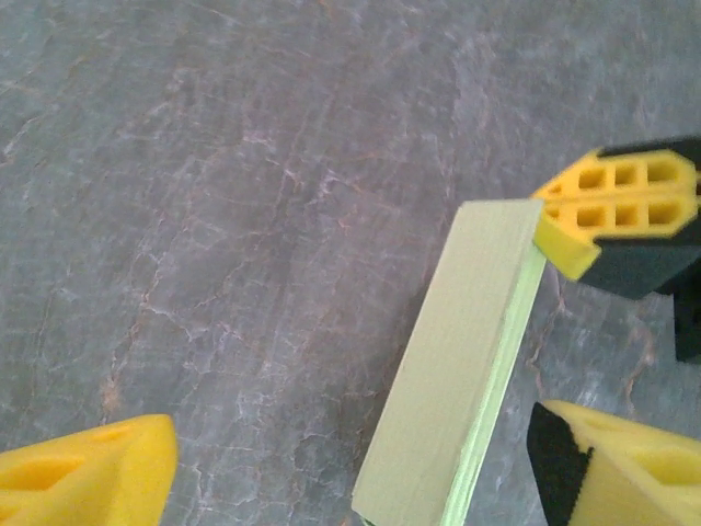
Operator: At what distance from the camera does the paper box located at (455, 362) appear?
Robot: 17.6 cm
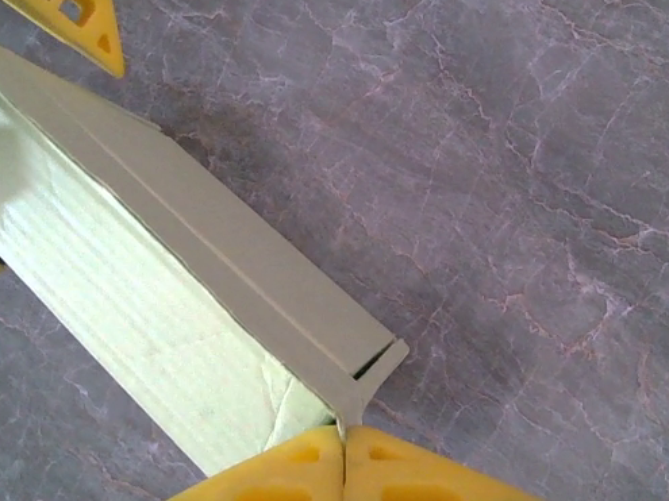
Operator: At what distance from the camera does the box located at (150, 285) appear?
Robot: 12.6 cm
